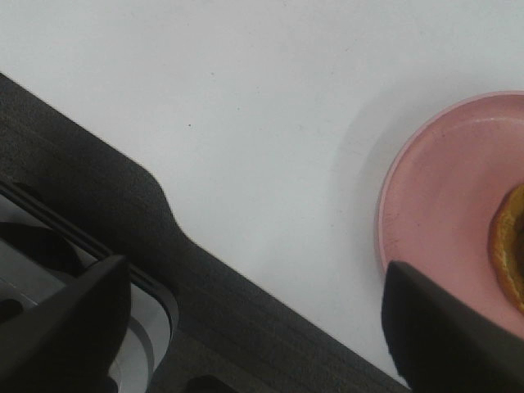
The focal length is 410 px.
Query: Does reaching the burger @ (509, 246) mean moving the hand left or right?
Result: right
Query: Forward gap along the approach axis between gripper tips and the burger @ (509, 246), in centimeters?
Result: 14.5
